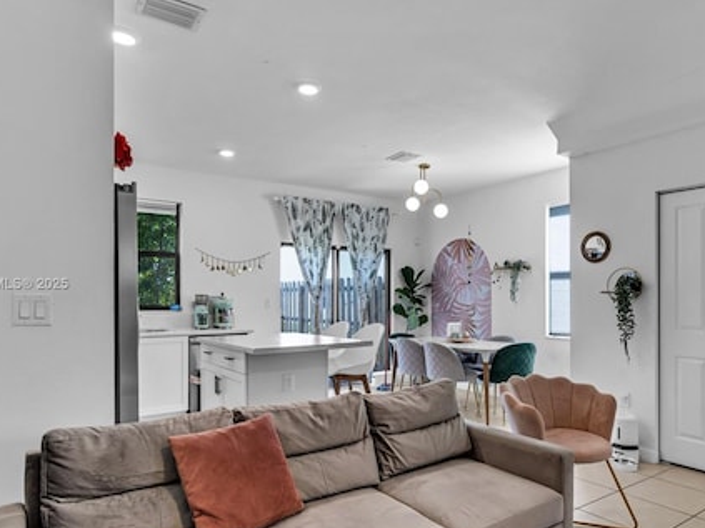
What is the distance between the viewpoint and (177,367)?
5.28 meters

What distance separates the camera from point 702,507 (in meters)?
2.82

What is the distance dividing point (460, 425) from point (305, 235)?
14.3 feet

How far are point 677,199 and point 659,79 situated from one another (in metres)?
0.91

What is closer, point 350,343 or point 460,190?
point 350,343

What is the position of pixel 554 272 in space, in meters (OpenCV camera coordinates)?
(2.44, 0.11, 5.80)

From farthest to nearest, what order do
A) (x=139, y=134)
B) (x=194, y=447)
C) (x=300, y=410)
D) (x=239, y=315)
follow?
1. (x=239, y=315)
2. (x=139, y=134)
3. (x=300, y=410)
4. (x=194, y=447)

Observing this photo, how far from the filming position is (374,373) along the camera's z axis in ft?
24.1

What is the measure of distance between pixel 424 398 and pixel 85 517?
5.06 feet

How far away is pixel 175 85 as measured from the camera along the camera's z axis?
141 inches

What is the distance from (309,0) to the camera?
2.52 metres

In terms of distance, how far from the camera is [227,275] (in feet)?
20.1

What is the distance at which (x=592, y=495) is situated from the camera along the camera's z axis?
304 cm

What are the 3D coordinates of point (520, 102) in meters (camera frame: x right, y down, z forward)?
(1.29, -1.22, 3.73)

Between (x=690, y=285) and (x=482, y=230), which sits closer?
(x=690, y=285)

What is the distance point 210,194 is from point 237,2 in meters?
3.72

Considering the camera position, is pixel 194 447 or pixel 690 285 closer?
pixel 194 447

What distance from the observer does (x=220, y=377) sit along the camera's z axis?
149 inches

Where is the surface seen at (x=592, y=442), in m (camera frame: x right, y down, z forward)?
(1.36, 1.01, 2.66)

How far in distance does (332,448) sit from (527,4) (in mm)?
2338

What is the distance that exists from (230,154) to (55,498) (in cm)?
408

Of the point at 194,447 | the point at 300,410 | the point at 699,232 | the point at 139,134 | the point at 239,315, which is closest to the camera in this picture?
the point at 194,447

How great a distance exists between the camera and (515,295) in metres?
6.12
